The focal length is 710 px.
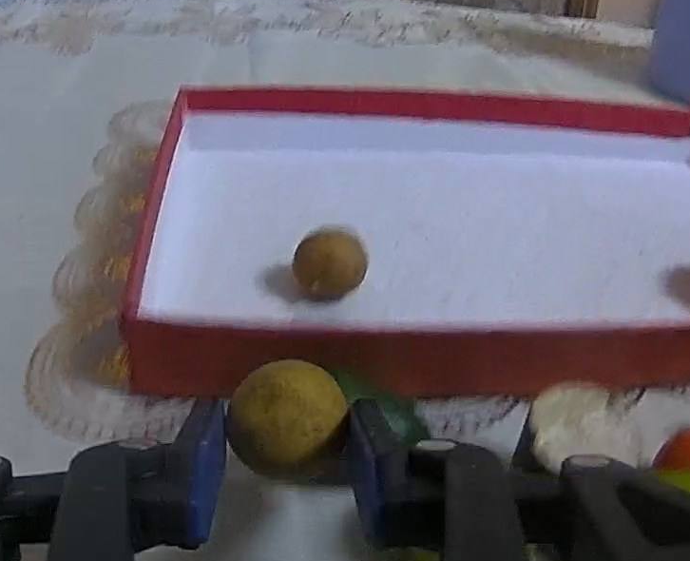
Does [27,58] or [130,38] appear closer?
[27,58]

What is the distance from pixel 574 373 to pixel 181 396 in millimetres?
124

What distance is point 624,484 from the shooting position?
9.1cm

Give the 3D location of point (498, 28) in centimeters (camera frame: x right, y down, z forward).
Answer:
(14.8, -23.6, 63.0)

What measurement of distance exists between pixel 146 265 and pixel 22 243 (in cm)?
8.8

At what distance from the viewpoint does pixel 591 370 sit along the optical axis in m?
0.22

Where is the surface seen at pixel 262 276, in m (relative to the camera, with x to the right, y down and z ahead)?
(-0.031, -0.002, 0.269)

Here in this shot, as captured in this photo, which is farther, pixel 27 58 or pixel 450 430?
pixel 27 58

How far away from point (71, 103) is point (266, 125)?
0.14 m

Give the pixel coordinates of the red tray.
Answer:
[500, 365]

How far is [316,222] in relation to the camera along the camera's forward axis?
303mm

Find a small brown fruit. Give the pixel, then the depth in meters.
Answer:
(329, 261), 0.246 meters

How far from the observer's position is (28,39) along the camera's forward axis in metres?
0.51

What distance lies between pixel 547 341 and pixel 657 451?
5.5 cm

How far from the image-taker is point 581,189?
0.35 m

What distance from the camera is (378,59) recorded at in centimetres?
50.1

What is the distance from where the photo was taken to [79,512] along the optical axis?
0.265ft

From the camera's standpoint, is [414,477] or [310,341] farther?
[310,341]

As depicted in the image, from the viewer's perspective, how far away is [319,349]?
20.2cm

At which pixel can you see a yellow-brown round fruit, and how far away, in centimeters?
(288, 432), 14.6 centimeters

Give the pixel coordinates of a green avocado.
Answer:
(386,406)
